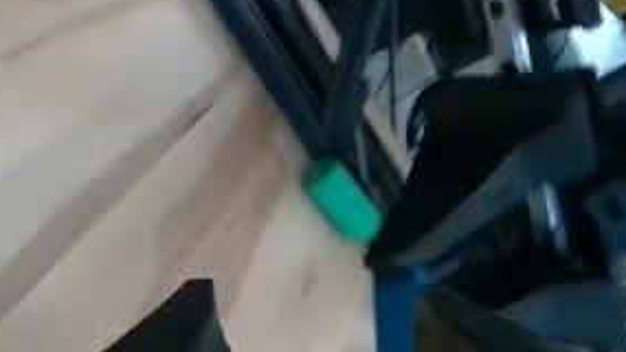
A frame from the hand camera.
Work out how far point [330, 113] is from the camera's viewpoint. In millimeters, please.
519 millimeters or so.
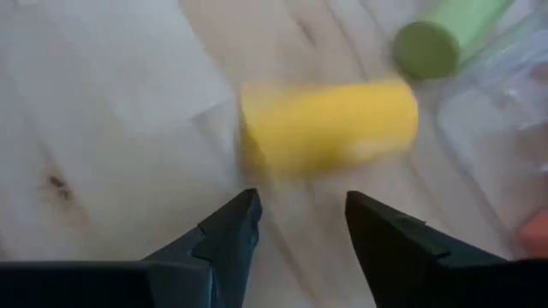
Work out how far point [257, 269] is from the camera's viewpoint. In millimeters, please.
107 millimeters or so.
